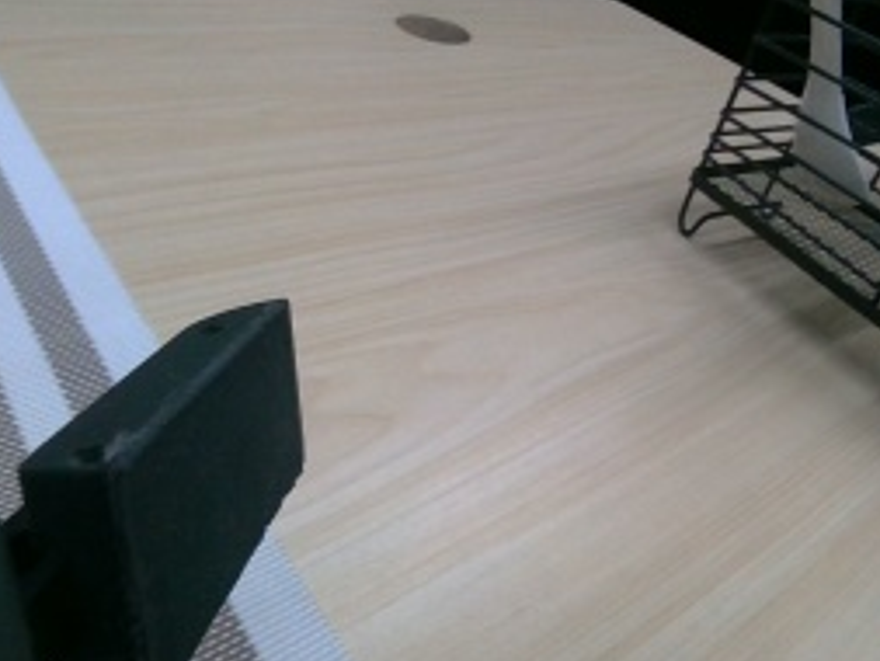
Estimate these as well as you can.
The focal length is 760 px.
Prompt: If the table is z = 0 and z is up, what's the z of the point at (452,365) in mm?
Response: Approximately 0 mm

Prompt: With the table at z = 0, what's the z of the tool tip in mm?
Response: Approximately 94 mm

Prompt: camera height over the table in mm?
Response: Approximately 160 mm

